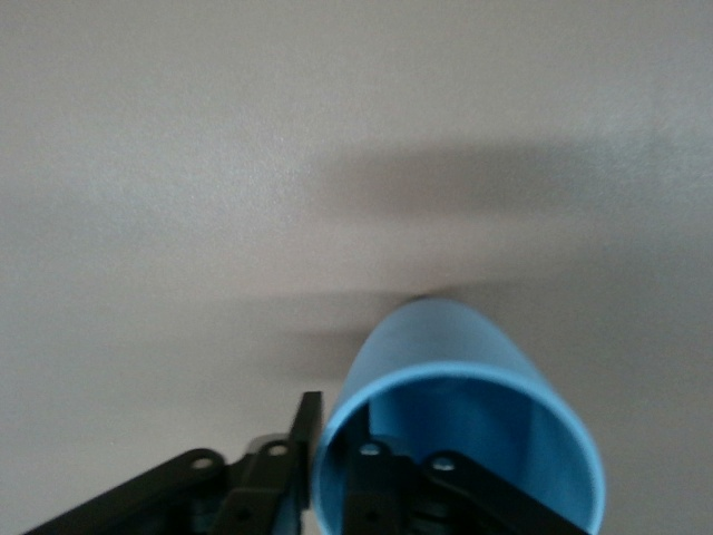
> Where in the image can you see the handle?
Handle not visible
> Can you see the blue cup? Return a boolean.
True
